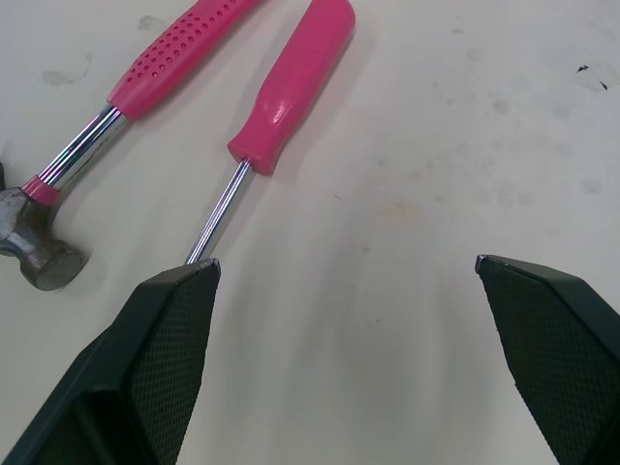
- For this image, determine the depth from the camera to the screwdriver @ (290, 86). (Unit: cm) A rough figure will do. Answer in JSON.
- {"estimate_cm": 16}
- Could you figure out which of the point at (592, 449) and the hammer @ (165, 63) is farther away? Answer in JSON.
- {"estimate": "hammer @ (165, 63)"}
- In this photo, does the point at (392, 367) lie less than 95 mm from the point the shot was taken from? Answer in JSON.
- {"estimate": false}
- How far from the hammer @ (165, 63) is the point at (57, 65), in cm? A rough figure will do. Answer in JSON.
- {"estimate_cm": 6}
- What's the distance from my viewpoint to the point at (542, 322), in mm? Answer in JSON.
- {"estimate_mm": 74}
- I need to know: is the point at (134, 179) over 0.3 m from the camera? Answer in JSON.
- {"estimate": false}
